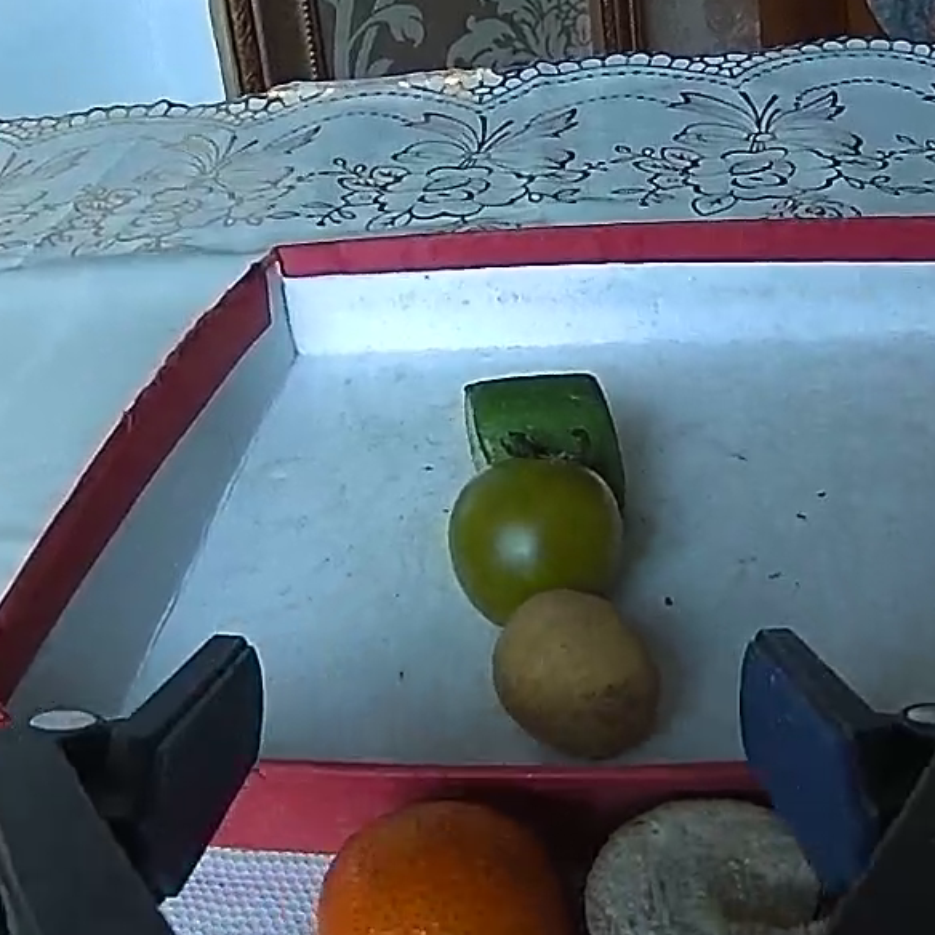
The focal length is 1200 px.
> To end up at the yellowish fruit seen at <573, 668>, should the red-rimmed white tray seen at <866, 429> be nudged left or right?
Left.
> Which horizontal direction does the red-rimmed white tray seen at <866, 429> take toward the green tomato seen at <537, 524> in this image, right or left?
Left.
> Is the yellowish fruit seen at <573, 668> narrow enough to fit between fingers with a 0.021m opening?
No.
